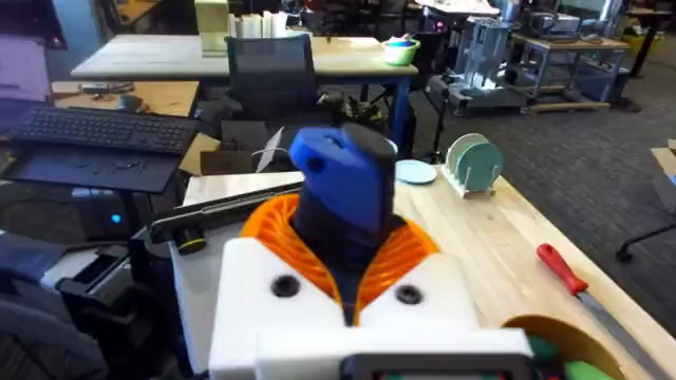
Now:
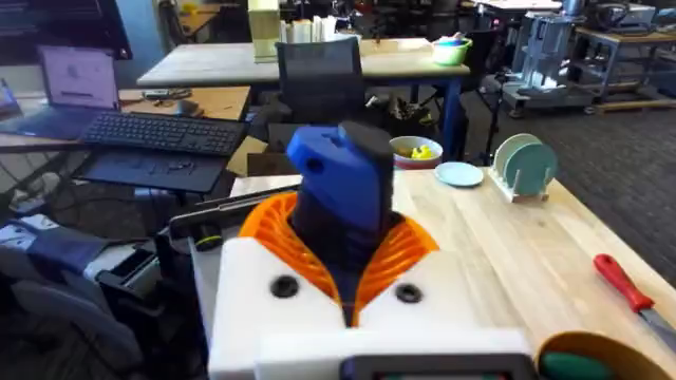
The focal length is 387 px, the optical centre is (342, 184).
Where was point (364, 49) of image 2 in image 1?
[315, 46]
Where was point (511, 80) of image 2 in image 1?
[455, 81]
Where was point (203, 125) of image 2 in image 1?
[152, 121]
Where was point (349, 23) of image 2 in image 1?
[299, 20]
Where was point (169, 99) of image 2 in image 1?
[109, 93]
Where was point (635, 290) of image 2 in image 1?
[572, 276]
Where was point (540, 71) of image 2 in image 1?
[480, 73]
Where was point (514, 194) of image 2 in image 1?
[465, 190]
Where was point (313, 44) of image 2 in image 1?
[264, 40]
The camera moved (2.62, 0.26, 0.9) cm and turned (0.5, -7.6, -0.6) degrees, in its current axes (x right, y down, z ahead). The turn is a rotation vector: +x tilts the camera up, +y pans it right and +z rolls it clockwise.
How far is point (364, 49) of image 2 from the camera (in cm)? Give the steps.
Same point in image 1: (315, 46)
Lens distortion: small
Without the rotation = (315, 46) rotated by (-0.5, 7.6, 0.6) degrees = (368, 50)
Disparity in x = 368 - 364 = 4 px, too small to triangulate
Depth by eye ~ 237.8 cm
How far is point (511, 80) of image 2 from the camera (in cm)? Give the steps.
Same point in image 1: (455, 81)
Lens distortion: small
Without the rotation = (455, 81) rotated by (-0.5, 7.6, 0.6) degrees = (514, 81)
Disparity in x = 514 - 511 = 3 px, too small to triangulate
Depth by eye ~ 337.0 cm
